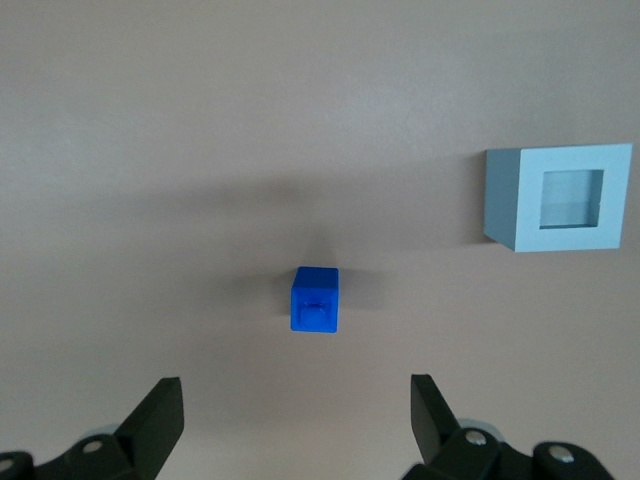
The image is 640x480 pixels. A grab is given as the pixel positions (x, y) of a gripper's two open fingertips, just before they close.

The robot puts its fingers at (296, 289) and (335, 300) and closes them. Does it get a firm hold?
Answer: No

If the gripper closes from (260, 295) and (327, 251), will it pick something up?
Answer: No

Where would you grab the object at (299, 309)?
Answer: [[282, 302], [348, 304]]

